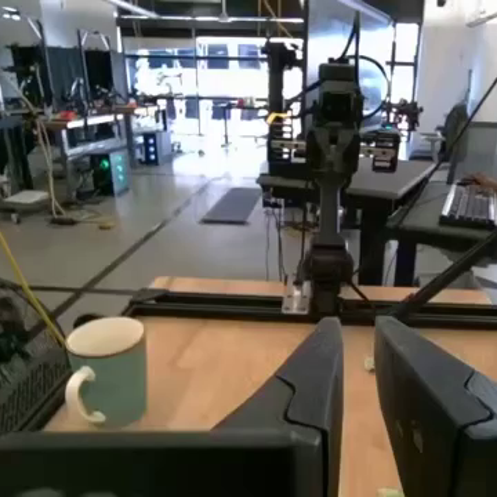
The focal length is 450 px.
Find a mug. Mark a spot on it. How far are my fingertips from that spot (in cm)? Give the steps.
Where the fingertips would meet: at (354, 331), depth ≈ 11.0 cm
Mug: at (105, 392), depth ≈ 54.4 cm
Forward = object depth - fingertip depth = 54.4 - 11.0 = 43.4 cm
Right of the fingertips ≈ -26.4 cm
Down from the fingertips ≈ 15.2 cm
Total distance = sqrt(forward^2 + right^2 + down^2) = sqrt(43.4^2 + (-26.4)^2 + 15.2^2) = 53.0 cm
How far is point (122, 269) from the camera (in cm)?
310.7
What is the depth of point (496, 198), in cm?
141.3
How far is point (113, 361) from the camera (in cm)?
53.2
